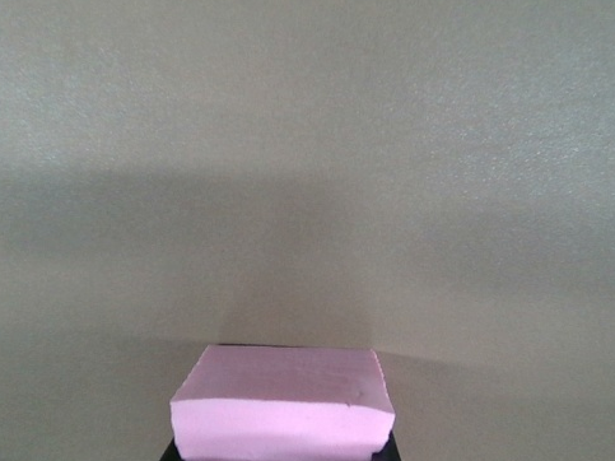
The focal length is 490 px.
Operator: I'm checking: the spot at (336, 247) further than 100mm from the camera?
Robot: Yep.
Operator: Which one is deeper in the image, the pink cube at (283, 433) or the spot at (606, 233)?
Robot: The spot at (606, 233).
Operator: Is it more than 420mm from the camera to the spot at (352, 233)?
Robot: Nope.
